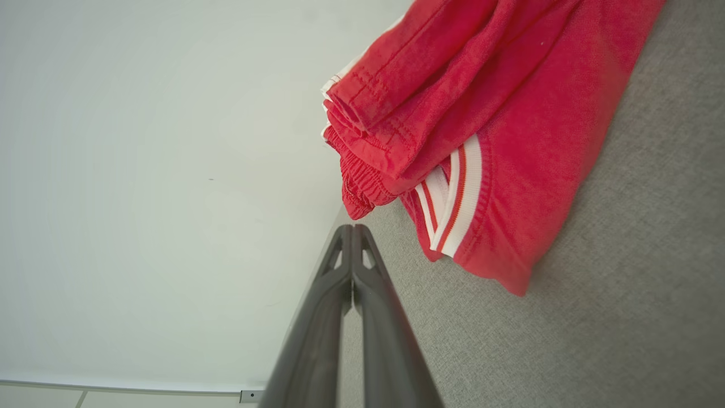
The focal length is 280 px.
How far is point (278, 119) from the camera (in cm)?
54.9
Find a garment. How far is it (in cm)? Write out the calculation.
Location: (494, 89)
Edge pixels: (366, 51), (598, 152)
Span in the image = sqrt((598 - 366)^2 + (152 - 51)^2) = 253 px
Real span: about 11.0 cm
Distance = focal length * real span / span in the image = 280 * 11.0 / 253 = 12.2 cm
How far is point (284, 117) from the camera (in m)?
0.548
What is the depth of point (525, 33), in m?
0.122
